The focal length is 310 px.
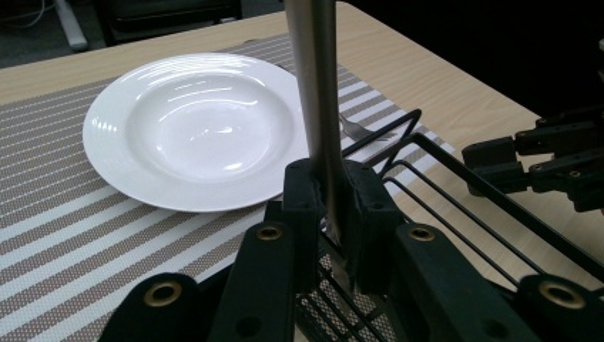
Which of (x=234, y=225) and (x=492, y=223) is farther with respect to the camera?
(x=492, y=223)

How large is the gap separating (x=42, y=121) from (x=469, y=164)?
40.8cm

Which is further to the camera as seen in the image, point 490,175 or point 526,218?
point 490,175

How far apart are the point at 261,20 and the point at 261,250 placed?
1.650 ft

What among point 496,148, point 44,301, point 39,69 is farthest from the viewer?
point 39,69

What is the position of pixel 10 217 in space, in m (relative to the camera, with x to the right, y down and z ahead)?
(-0.220, 0.035, 0.232)

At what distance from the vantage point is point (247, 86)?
340 millimetres

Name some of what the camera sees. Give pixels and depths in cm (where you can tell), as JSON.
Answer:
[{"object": "striped placemat", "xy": [64, 234], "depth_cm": 22.9}, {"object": "black wire rack", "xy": [456, 185]}, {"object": "flat metal utensil handle", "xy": [316, 91]}]

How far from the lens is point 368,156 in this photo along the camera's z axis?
1.070ft

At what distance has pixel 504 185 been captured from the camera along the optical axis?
0.769 ft

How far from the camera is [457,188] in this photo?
31.5 centimetres

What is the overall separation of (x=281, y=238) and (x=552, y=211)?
35.2cm

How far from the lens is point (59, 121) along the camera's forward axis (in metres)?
0.300

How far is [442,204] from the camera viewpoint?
0.983 feet

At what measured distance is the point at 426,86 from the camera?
0.432m

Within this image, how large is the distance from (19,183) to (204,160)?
0.147 metres

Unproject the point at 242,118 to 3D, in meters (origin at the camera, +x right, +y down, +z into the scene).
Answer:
(-0.062, -0.055, 0.326)

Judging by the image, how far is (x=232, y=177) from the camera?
0.273 m
